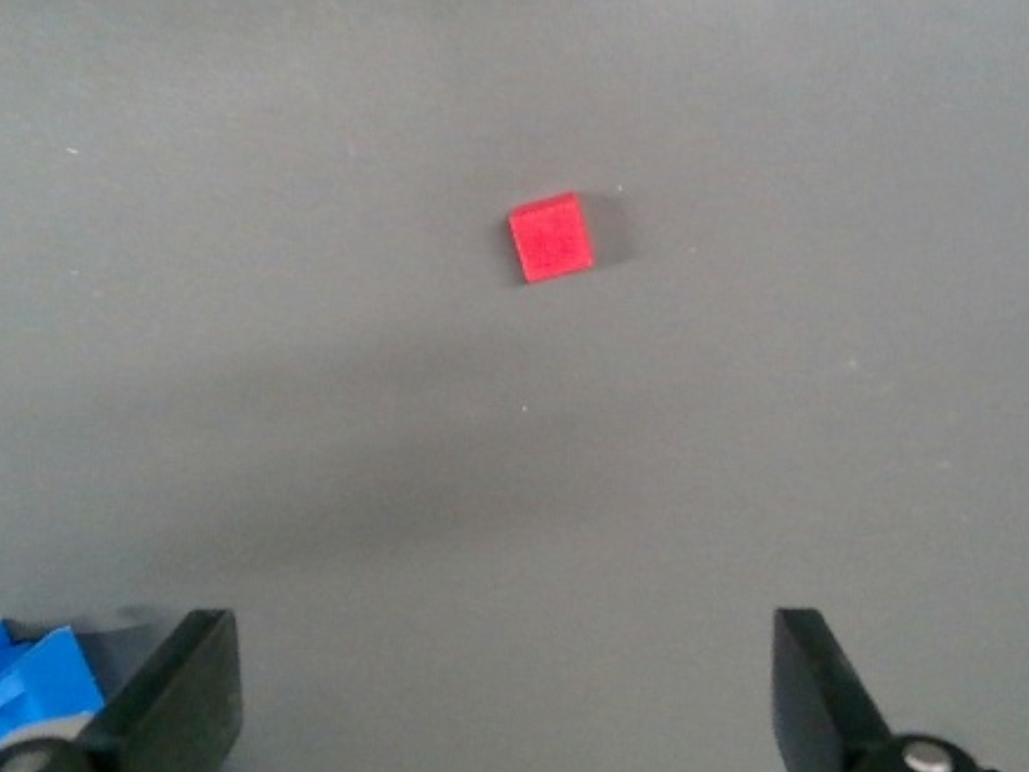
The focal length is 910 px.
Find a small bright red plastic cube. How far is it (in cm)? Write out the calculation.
Position in the image: (549, 229)
Endpoints: (542, 202), (562, 275)
Size in the image = √((562 − 542)² + (275 − 202)²) = 76 px
Physical size ≈ 4.0 cm
Distance = focal length × physical size ÷ size in the image = 910 × 4.0 ÷ 76 = 47.9 cm
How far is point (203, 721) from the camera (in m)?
0.137
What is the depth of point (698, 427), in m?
0.536
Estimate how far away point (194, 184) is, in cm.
50.7
